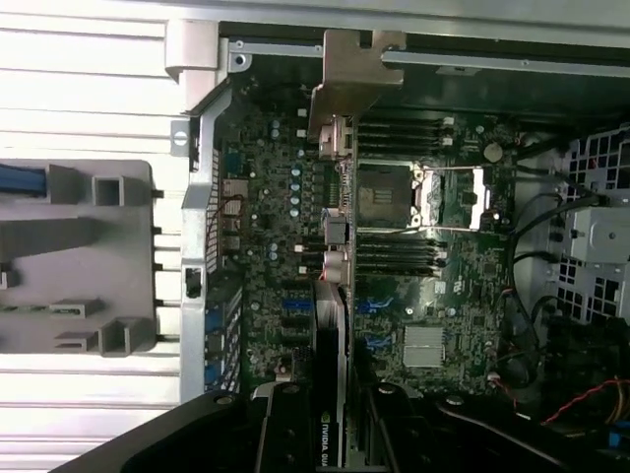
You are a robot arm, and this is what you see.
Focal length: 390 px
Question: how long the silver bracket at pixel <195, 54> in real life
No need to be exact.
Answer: 6 cm

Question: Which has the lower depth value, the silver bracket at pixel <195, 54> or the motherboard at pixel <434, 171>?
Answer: the silver bracket

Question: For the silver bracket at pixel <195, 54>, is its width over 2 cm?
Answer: yes

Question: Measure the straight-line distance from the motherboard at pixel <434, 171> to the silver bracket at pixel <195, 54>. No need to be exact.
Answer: 26 cm

